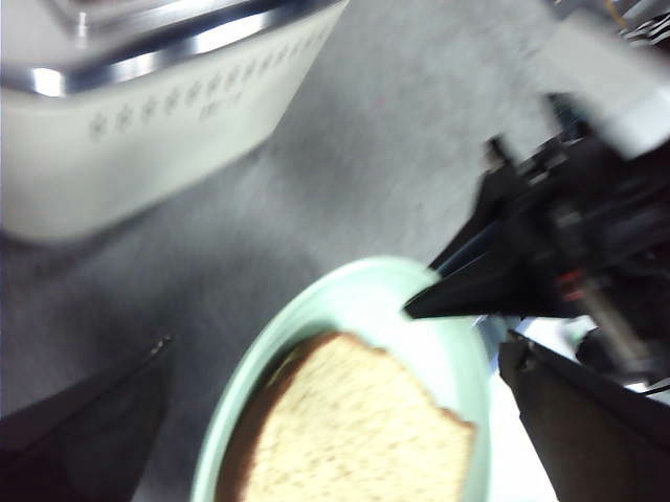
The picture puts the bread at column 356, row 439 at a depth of 19.0 cm.
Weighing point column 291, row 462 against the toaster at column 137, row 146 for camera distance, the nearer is point column 291, row 462.
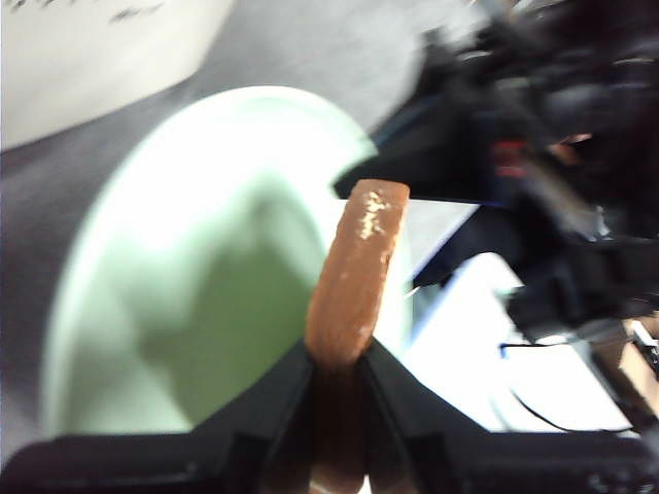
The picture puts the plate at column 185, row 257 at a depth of 22.6 cm.
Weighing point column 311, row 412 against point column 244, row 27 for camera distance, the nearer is point column 311, row 412.
